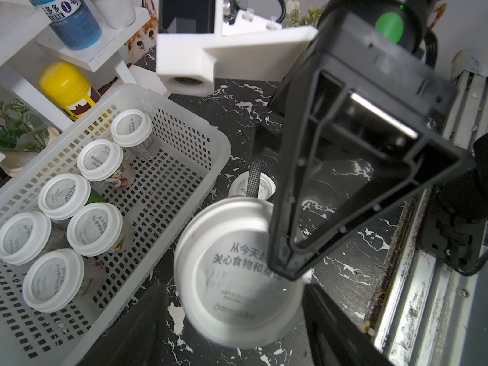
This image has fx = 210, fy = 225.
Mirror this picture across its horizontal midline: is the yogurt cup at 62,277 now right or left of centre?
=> Left
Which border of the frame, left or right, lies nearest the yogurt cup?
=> Left
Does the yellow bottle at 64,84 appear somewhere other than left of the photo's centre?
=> No
